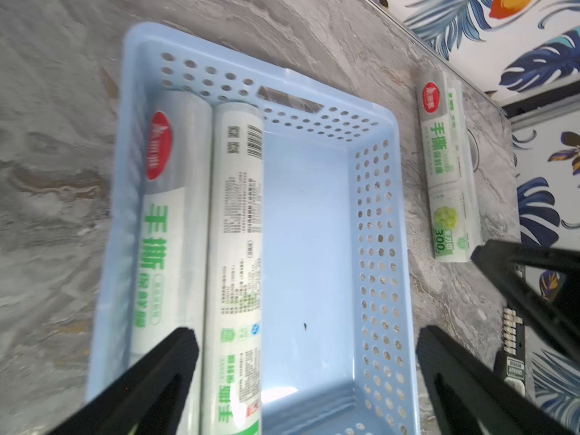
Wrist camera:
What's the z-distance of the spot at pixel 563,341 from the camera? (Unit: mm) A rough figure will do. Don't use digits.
One hundred thirty-nine millimetres
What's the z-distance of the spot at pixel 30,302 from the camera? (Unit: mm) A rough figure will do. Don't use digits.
One hundred eighty-seven millimetres
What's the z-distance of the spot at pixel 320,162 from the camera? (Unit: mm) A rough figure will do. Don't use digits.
Three hundred six millimetres
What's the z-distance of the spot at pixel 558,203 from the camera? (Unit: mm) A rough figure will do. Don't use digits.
Five hundred fifty-five millimetres
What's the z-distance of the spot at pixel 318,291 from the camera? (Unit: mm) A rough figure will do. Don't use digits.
Two hundred eighty-eight millimetres
